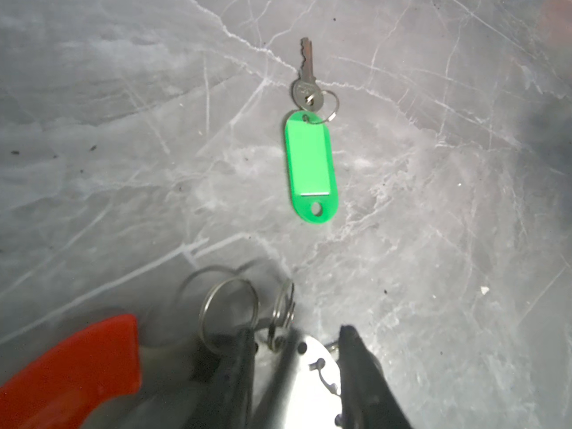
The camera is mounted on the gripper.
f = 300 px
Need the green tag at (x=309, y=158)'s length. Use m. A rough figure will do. 0.05 metres.
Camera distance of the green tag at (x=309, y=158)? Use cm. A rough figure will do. 13 centimetres.
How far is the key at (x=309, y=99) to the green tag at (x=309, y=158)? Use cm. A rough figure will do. 3 centimetres.
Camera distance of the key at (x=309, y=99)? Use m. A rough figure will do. 0.14 metres.
